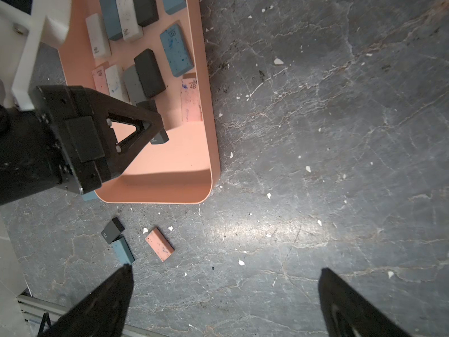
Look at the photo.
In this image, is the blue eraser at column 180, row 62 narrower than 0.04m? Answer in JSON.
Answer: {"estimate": true}
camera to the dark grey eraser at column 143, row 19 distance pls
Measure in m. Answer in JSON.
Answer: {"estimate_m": 0.220}
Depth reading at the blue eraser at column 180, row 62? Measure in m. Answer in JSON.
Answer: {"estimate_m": 0.214}
